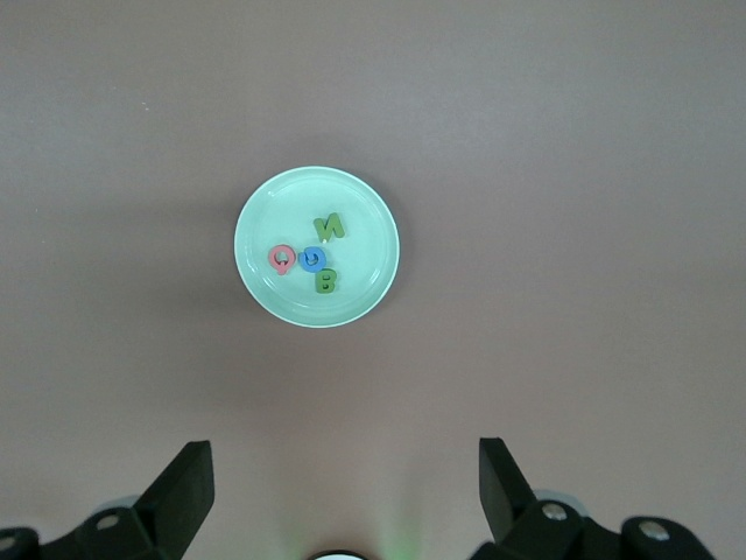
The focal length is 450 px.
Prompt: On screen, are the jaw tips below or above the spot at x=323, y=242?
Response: The jaw tips appear below the spot at x=323, y=242 in the picture.

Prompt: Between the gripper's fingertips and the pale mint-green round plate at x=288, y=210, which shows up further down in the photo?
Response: The gripper's fingertips are further down in the photo.

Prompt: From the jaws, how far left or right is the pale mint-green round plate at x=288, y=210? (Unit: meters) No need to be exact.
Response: That's 0.09 m left.

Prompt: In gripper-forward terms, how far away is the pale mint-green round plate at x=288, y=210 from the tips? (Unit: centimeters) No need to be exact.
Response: 40 cm along the approach axis.

